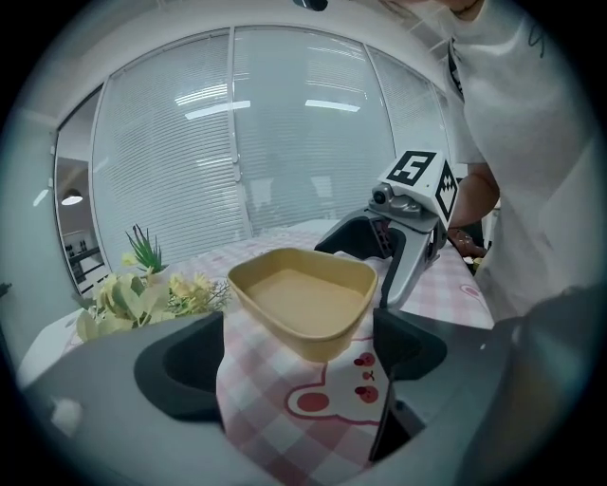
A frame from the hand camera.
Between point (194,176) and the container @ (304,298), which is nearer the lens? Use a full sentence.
Comparing the container @ (304,298) with point (194,176), the nearer to the camera is the container @ (304,298).
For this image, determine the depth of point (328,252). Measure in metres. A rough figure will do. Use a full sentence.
Measured from the camera, point (328,252) is 0.22 m away.
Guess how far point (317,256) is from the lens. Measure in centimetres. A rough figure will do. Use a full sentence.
Point (317,256) lies at roughly 20 cm from the camera.
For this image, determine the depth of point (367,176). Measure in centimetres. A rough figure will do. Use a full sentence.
Point (367,176) appears at a camera distance of 87 cm.
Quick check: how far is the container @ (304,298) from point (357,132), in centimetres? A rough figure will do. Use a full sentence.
The Euclidean distance from the container @ (304,298) to point (357,132) measures 106 cm.
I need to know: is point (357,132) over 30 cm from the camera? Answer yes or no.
Yes.
